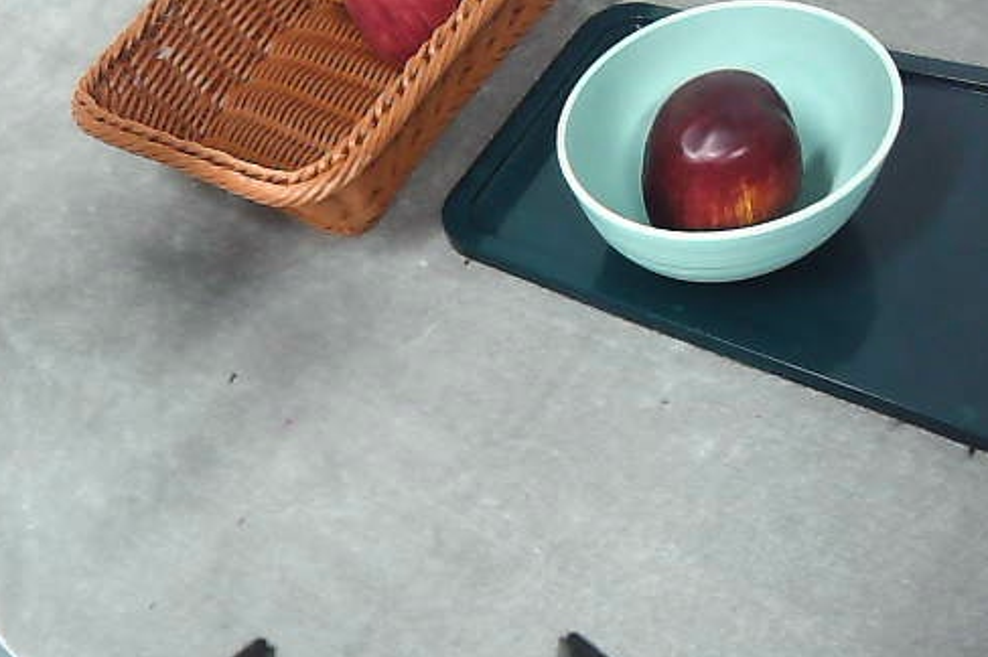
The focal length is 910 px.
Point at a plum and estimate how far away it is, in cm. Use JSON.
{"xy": [721, 151], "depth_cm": 32.8}
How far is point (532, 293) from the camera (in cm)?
40.0
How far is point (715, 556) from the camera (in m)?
0.320
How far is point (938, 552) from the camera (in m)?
0.298
